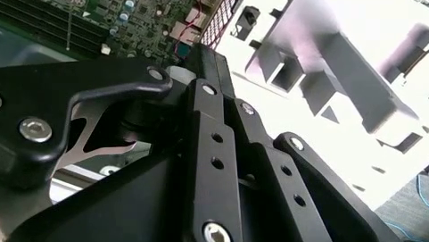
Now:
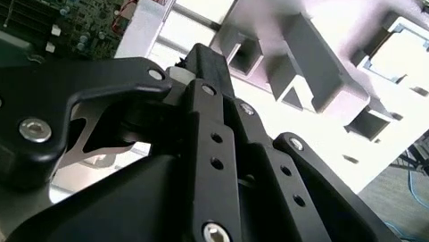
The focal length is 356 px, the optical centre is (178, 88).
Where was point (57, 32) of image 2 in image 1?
[107, 51]
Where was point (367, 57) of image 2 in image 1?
[402, 74]
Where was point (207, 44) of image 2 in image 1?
[246, 61]
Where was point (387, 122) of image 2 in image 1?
[420, 137]
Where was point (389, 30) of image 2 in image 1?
[424, 49]
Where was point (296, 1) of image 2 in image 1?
[334, 21]
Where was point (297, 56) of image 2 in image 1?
[337, 74]
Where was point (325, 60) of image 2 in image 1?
[371, 82]
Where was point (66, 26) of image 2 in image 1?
[114, 45]
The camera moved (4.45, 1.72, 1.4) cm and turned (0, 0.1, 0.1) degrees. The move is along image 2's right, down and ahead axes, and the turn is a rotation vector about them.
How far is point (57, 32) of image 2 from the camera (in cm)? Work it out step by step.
In image 1: (107, 51)
Lens distortion: small
With the camera's turn undone = (107, 51) rotated by (0, -0.1, -0.1) degrees = (106, 51)
Parallax in x = 106 - 57 = 49 px
Pixels from centre = 106 - 178 = -72 px
Depth = (focal length × move right - pixels from centre × move ahead) / parallax = (356 × 4.45 - (-72) × 1.4) / 49 = (1584.2 - (-100.8)) / 49 = 1685 / 49 = 34.4 cm
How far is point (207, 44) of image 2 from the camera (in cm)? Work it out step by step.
In image 1: (246, 61)
Lens distortion: small
With the camera's turn undone = (246, 61) rotated by (0, -0.1, -0.1) degrees = (245, 61)
Parallax in x = 245 - 207 = 38 px
Pixels from centre = 245 - 178 = 67 px
Depth = (focal length × move right - pixels from centre × move ahead) / parallax = (356 × 4.45 - 67 × 1.4) / 38 = (1584.2 - 93.8) / 38 = 1490.4 / 38 = 39.2 cm
